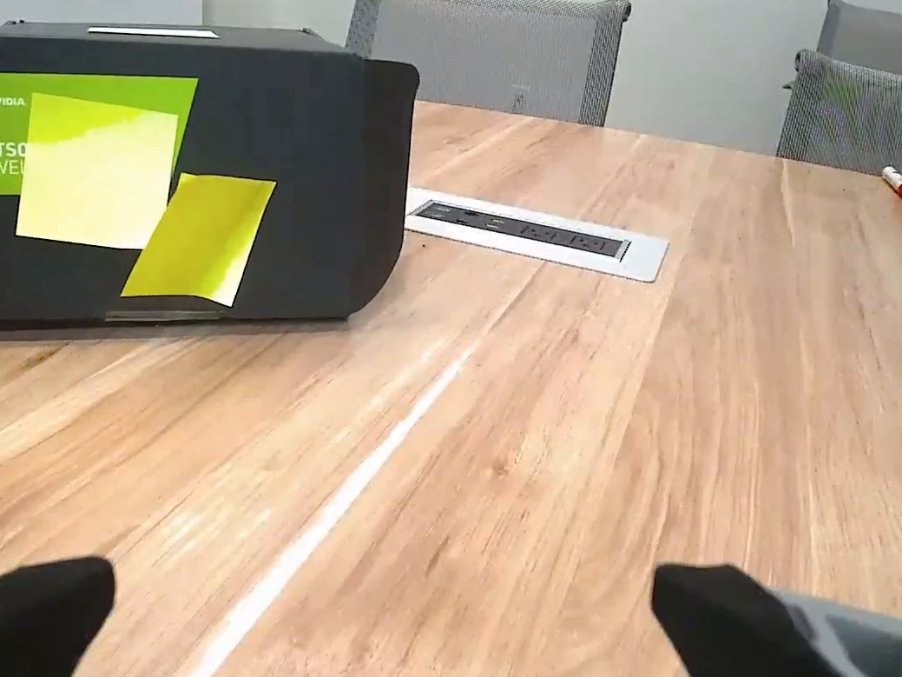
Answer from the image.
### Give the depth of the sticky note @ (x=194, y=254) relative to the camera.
46.9 centimetres.

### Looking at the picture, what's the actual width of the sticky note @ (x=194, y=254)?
5.3 centimetres.

